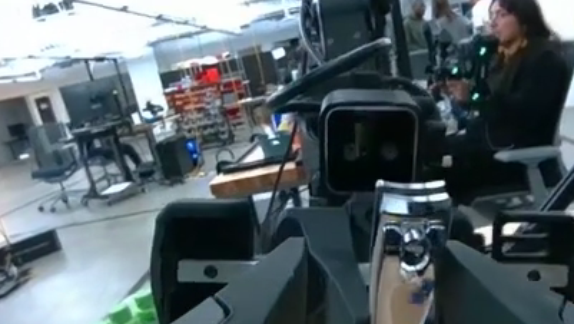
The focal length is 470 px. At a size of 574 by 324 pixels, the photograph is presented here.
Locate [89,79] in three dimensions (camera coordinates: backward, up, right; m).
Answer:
(-5.435, 0.904, -2.169)

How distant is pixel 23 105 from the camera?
212.26 inches

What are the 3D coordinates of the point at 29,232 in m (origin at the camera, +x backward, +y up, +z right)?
(-4.497, -0.664, -2.365)

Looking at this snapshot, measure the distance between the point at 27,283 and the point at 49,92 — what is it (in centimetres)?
241.4

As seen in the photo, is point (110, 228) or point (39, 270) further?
point (110, 228)

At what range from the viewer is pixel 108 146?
216.46 inches

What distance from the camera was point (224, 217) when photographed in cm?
20.5

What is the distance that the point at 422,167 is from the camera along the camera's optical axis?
222 mm

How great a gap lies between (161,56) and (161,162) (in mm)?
1184

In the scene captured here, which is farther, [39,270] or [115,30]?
[115,30]

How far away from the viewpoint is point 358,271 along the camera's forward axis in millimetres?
151

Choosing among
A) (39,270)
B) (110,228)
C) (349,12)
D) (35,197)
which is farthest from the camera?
(35,197)

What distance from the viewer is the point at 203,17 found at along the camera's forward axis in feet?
17.53

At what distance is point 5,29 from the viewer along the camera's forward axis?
525.3cm

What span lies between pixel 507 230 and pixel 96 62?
18.920 ft

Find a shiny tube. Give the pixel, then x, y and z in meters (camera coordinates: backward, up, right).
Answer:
(400, 290), at (-0.110, -0.032, 0.028)

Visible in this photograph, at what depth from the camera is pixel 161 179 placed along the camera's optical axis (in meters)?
5.51

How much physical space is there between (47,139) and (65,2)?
1477 mm
